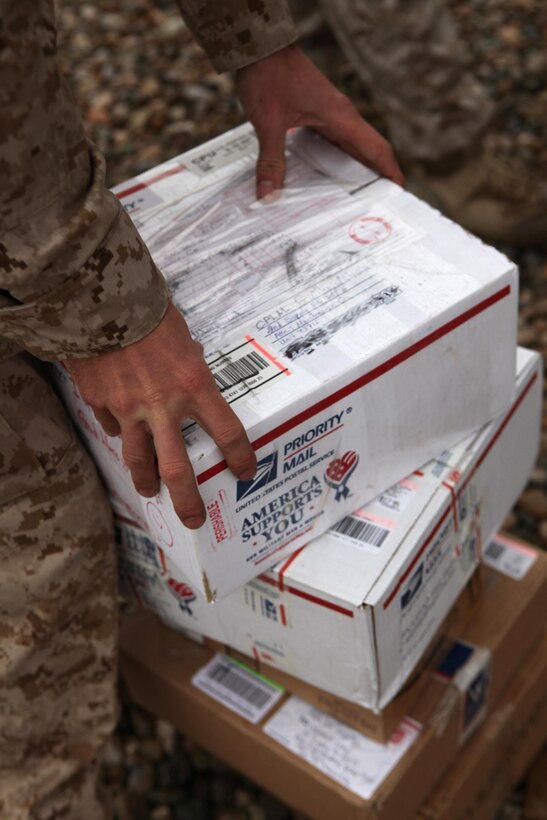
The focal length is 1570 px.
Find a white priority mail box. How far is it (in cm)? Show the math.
Location: (314, 342)
Edge pixels: (238, 586), (358, 166)
Size in the image = √((358 − 238)² + (586 − 166)²) = 437 px
True size ≈ 35.8 cm
Depth = focal length × true size / size in the image = 1570 × 35.8 / 437 = 128.6 cm
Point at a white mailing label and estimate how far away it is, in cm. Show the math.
Location: (338, 746)
Edge pixels: (268, 722), (396, 764)
Size in the image = √((396 − 268)² + (764 − 722)²) = 135 px
True size ≈ 12.4 cm
Depth = focal length × true size / size in the image = 1570 × 12.4 / 135 = 144.2 cm
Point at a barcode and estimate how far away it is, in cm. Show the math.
Location: (237, 688)
Edge pixels: (198, 670), (273, 705)
Size in the image = √((273 − 198)² + (705 − 670)²) = 83 px
True size ≈ 7.9 cm
Depth = focal length × true size / size in the image = 1570 × 7.9 / 83 = 149.4 cm
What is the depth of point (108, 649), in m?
1.413
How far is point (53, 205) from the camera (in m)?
1.098
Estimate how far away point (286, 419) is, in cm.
120.6
